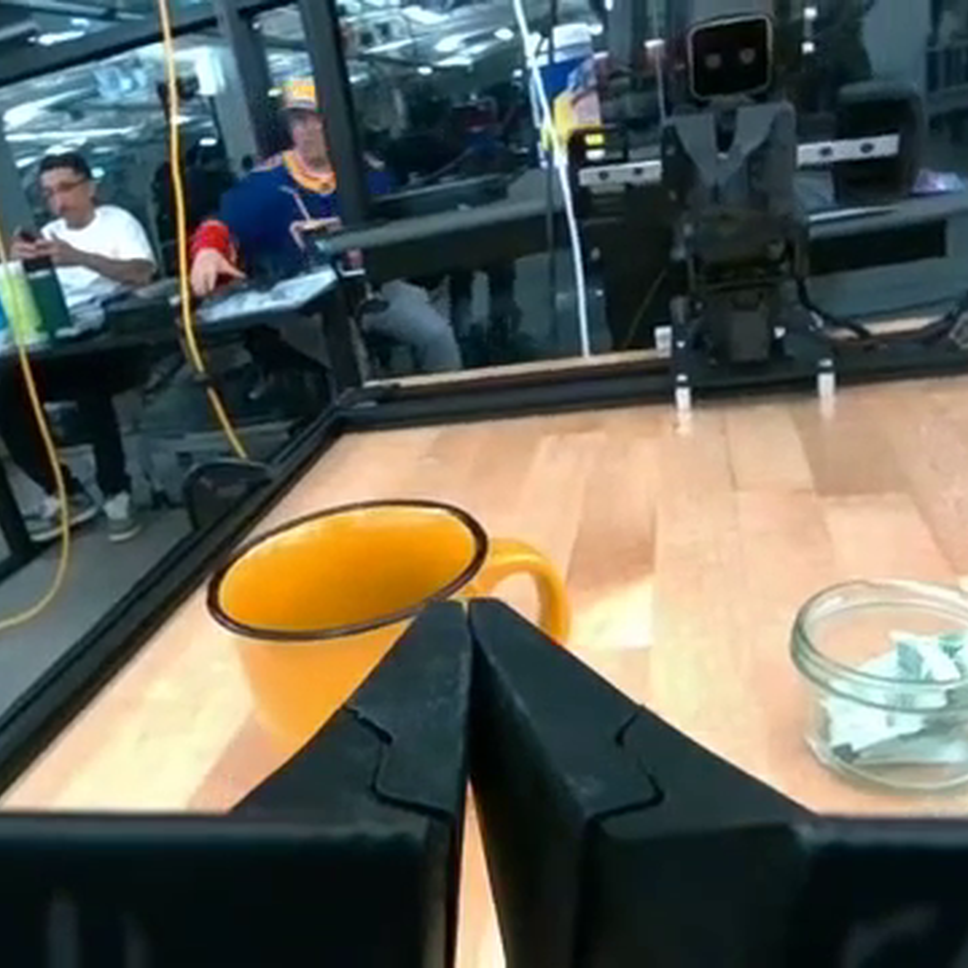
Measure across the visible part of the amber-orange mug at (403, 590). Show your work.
Actual size ≈ 12.5 cm
Opposite edges: (240, 656), (522, 543)
Size in the image = sqrt((522 - 240)^2 + (656 - 543)^2) = 304 px
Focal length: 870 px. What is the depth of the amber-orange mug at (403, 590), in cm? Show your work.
Distance = focal length * actual size / size in the image = 870 * 12.5 / 304 = 35.8 cm
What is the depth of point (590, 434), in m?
0.722
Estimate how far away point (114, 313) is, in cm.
237.7
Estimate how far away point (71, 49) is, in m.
3.338
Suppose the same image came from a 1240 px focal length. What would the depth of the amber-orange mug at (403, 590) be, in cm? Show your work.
Distance = focal length * actual size / size in the image = 1240 * 12.5 / 304 = 51.0 cm
